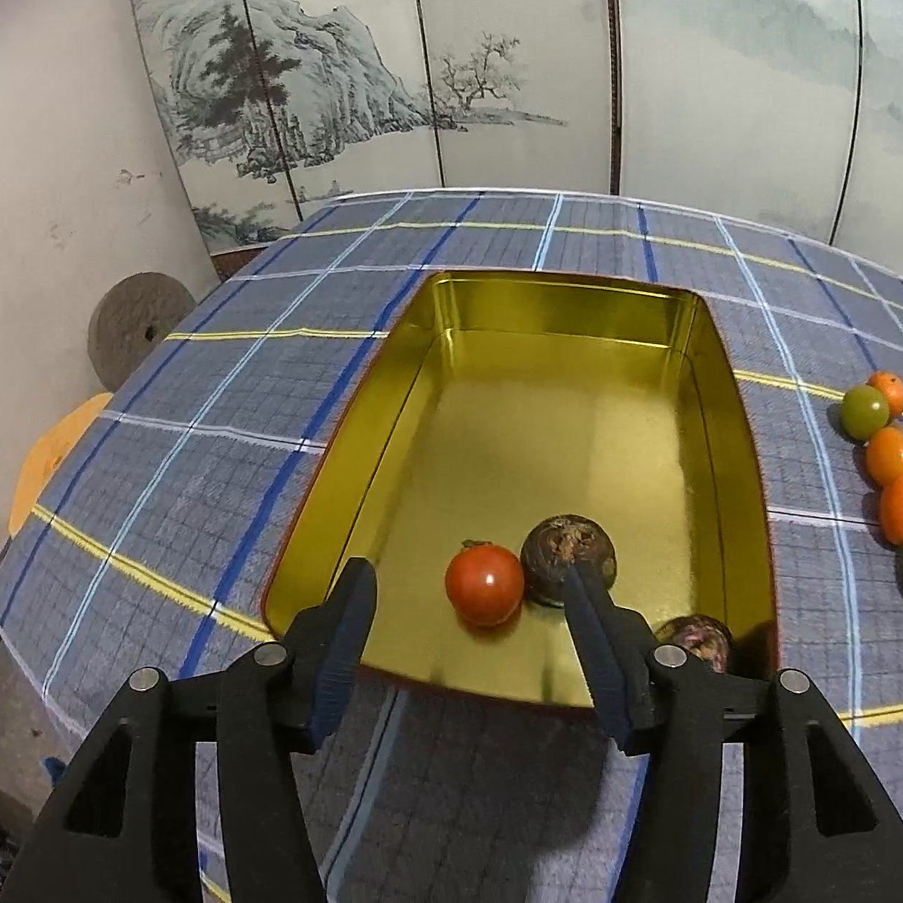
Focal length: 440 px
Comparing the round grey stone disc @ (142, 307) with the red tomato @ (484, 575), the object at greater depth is the round grey stone disc.
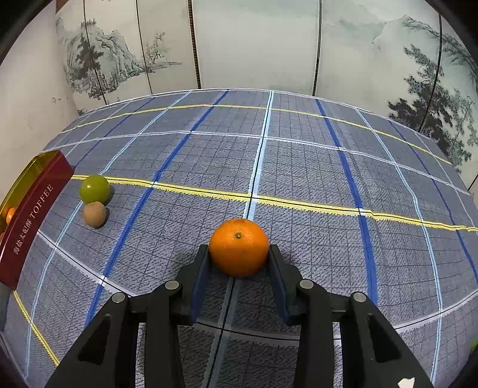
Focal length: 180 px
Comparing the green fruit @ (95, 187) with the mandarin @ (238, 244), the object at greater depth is the green fruit.
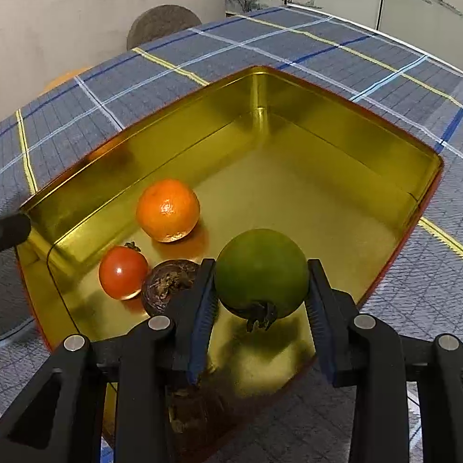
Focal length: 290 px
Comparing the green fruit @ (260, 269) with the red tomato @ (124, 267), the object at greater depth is the red tomato.
